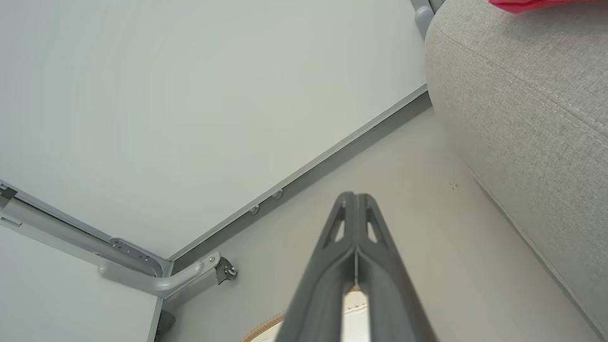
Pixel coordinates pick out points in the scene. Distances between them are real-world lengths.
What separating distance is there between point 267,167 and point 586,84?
0.682 m

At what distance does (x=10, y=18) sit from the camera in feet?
1.809

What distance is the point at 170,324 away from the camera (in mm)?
894

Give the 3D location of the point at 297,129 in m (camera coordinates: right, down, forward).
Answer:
(-0.013, -0.097, 0.743)

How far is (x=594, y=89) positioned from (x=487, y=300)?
1.180 ft

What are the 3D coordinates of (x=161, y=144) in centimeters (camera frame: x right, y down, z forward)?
(-31.3, -5.8, 73.6)

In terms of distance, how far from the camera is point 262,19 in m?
0.597

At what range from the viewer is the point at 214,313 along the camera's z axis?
0.811 m

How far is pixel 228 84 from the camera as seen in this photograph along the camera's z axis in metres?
0.665

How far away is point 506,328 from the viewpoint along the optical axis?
1.276 ft

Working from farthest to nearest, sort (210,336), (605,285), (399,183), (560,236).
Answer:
(210,336), (399,183), (560,236), (605,285)

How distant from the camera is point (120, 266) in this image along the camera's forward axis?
0.802m

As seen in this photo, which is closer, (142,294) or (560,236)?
(560,236)

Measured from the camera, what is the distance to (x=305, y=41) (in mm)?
626

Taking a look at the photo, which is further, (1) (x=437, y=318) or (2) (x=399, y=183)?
(2) (x=399, y=183)

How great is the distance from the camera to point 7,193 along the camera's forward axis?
75.0cm

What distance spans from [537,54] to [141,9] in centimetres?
60.7

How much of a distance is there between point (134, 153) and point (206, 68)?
0.266m

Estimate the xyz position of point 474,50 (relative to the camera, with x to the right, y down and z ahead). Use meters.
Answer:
(0.166, -0.118, 0.286)

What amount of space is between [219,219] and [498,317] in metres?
0.707

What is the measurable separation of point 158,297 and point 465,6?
36.36 inches

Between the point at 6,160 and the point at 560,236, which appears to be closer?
the point at 560,236

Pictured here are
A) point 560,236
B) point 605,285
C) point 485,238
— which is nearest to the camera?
point 605,285
